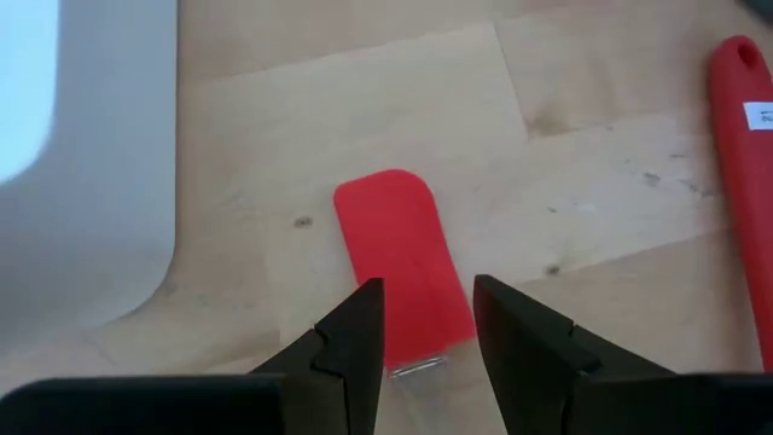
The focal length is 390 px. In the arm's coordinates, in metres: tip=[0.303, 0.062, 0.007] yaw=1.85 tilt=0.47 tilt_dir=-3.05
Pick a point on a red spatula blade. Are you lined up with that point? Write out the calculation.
Red spatula blade: at (402, 262)
Going straight down, the gripper lands at: (417, 286)
Error right in the picture ≈ -0.005 m
Error up in the picture ≈ 0.008 m
Picture right, in the arm's axes = (cos(yaw), sin(yaw)) = (cos(1.85), sin(1.85)) = (-0.276, 0.961)
Picture up, in the arm's axes = (-sin(yaw), cos(yaw)) = (-0.961, -0.276)
Move = error right * picture right + error up * picture up = -0.005 * (-0.276, 0.961) + 0.008 * (-0.961, -0.276) = (-0.006, -0.007) m
New position = tip + move = (0.303, 0.062) + (-0.006, -0.007) = (0.297, 0.055) m
Distance to move = sqrt((-0.006)^2 + (-0.007)^2) = 0.009 m
Lined up (within 0.02 m)? 0.009 < 0.02, so yes
